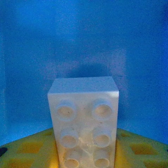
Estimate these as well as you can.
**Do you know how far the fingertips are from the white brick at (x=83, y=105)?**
I'd put it at 1.5 inches.

